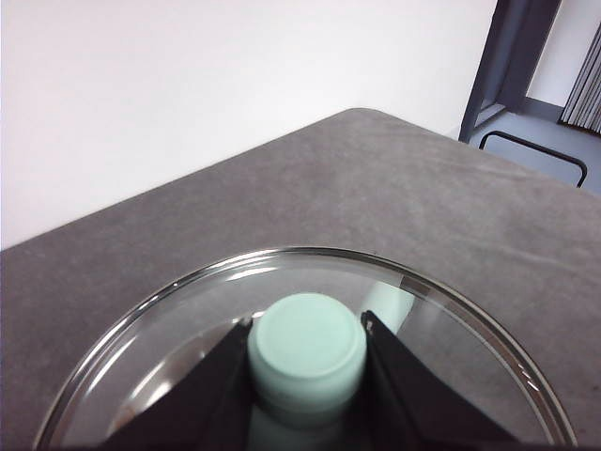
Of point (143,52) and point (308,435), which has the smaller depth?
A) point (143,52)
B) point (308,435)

B

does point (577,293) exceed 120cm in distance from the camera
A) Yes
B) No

B

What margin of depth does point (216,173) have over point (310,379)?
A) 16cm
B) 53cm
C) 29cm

B

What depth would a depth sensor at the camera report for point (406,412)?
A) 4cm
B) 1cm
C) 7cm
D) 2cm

C

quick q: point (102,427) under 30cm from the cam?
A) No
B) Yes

B

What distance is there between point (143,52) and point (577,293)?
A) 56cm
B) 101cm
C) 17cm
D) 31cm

A

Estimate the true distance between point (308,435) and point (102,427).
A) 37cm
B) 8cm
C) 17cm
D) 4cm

B

